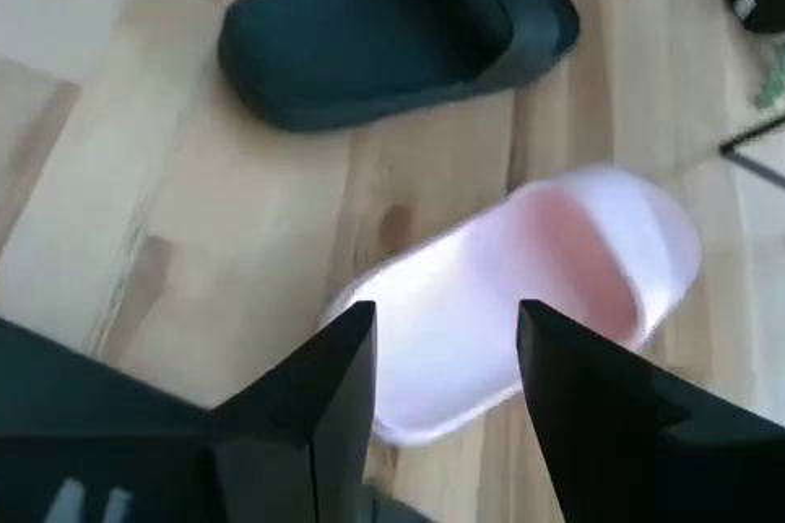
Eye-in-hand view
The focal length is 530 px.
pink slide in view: Yes
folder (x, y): Folder not visible
